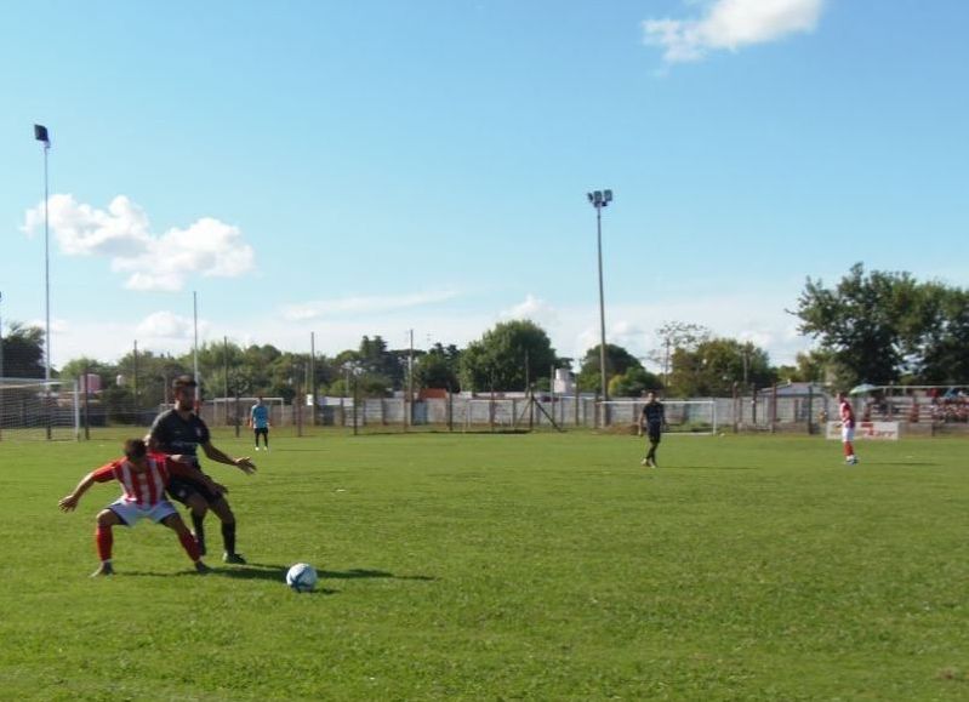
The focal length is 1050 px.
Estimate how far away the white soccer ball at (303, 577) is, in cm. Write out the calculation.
Edge pixels: (285, 577), (318, 577)
Physical size ≈ 29.5 cm
Size in pixels = 318 − 285 = 33 px
Distance from the camera = focal length × physical size / size in pixels = 1050 × 29.5 / 33 = 938.6 cm
